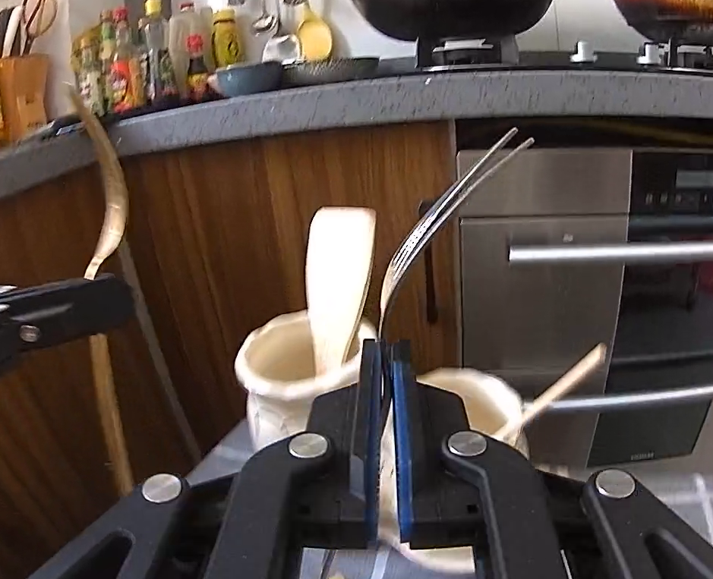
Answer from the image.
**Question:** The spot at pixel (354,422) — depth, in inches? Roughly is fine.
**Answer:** It's about 4 inches away.

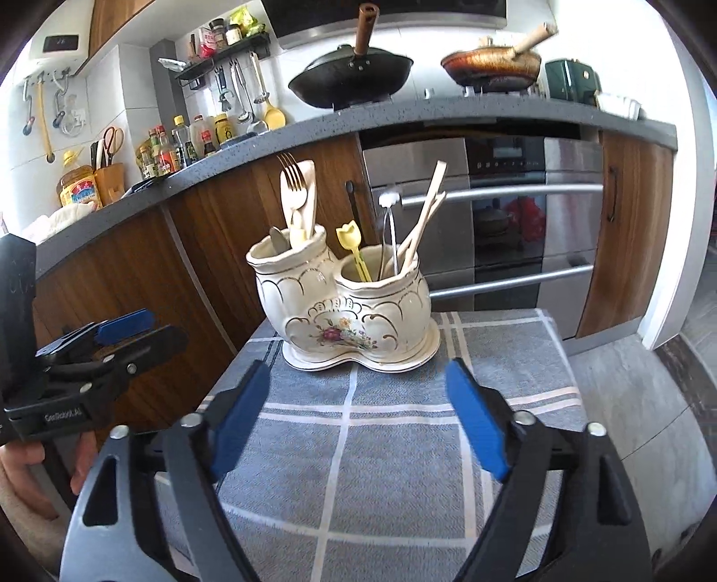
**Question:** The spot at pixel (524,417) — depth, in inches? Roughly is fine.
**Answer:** It's about 3 inches away.

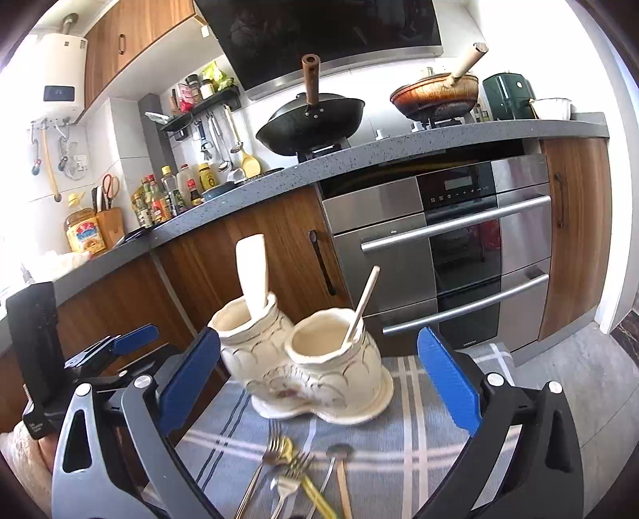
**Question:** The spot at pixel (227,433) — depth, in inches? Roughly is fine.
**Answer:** It's about 10 inches away.

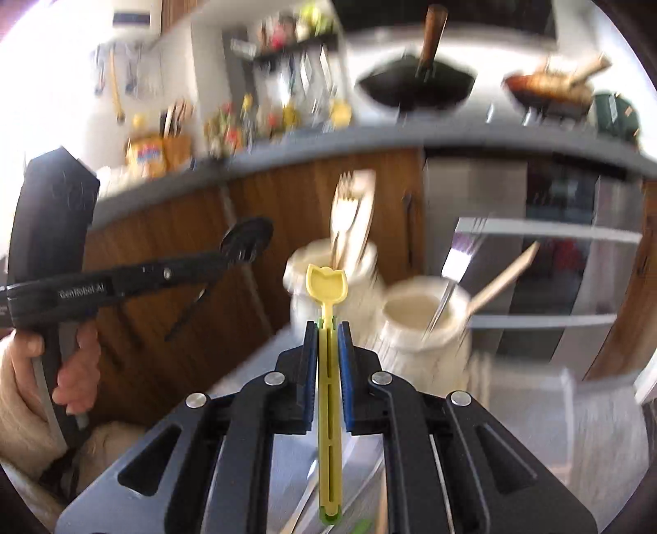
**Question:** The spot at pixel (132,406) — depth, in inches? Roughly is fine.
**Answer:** It's about 14 inches away.

